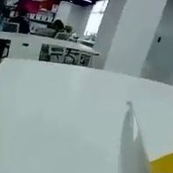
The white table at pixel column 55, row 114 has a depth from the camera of 42.2 cm.
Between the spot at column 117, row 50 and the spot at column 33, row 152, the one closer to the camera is the spot at column 33, row 152.
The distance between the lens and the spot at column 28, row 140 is 30.2 cm.
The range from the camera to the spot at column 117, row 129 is 41.1 cm.
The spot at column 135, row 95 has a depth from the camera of 75.2 cm.
